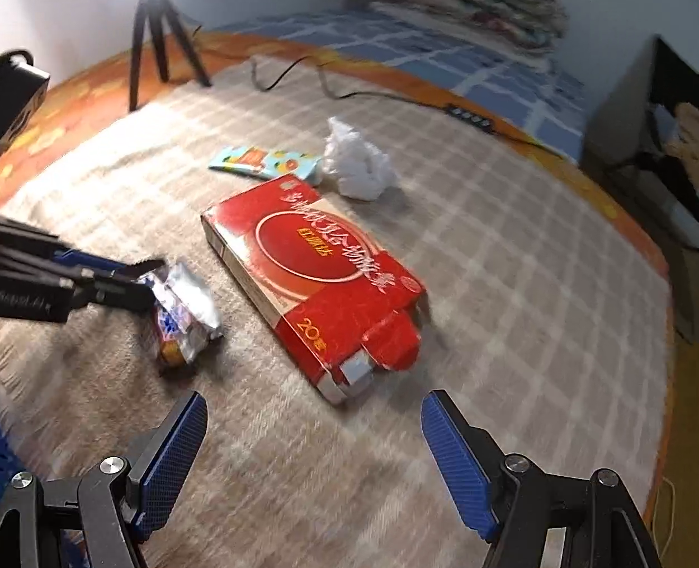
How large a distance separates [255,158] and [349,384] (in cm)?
20.2

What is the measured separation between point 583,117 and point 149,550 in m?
1.043

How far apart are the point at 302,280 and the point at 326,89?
1.014ft

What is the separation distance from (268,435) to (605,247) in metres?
0.366

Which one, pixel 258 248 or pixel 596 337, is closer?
pixel 258 248

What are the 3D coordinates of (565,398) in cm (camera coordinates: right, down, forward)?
(15.1, 7.5, 19.3)

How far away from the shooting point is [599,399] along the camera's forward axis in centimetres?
19.6

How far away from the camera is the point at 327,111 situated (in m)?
0.348

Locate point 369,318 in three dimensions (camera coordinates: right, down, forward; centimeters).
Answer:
(1.0, 1.8, 17.9)

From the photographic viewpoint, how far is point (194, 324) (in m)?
0.171

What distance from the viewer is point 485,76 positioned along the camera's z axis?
2.109ft

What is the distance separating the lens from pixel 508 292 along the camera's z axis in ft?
0.771

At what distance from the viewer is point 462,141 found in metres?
0.349

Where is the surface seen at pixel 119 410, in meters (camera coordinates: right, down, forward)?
(-0.125, 0.069, 0.149)

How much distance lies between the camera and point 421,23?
37.29 inches

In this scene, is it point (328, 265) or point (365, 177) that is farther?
point (365, 177)

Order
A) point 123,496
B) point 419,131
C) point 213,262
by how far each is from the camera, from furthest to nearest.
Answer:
1. point 419,131
2. point 213,262
3. point 123,496

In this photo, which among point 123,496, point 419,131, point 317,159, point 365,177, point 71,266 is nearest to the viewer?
point 123,496

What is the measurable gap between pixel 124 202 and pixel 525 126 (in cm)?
58.8

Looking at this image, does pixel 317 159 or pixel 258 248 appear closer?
pixel 258 248

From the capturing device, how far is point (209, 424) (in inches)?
6.09

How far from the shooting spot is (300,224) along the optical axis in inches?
8.36

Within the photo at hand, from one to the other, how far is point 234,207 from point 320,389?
5.10 inches
